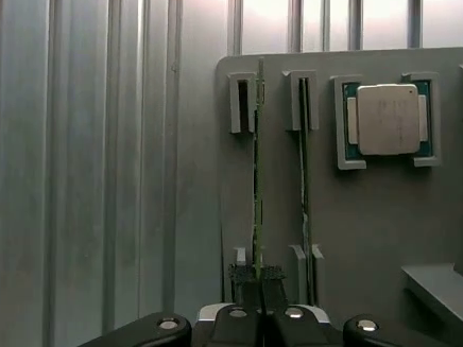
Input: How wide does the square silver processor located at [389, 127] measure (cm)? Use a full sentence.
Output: The real-world width of the square silver processor located at [389, 127] is close to 3.7 cm.
